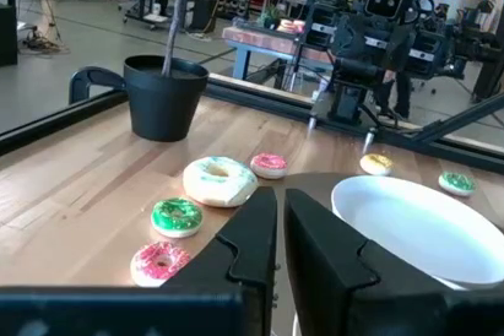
Query: From the camera's view, the space between the green-iced donut at pixel (178, 216) and the tiny yellow donut at pixel (374, 162) lies on which side of the tiny yellow donut at pixel (374, 162), right or left?
Result: left
Query: A sideways reach starts at the small pink donut at pixel (162, 258) and ends at the tiny yellow donut at pixel (374, 162). Which image direction is that, right or left?
Result: right
Query: If a robot cleared objects in order of distance from the camera, nearest first, would the tiny yellow donut at pixel (374, 162) be cleared before the green-iced donut at pixel (178, 216)?
Result: no
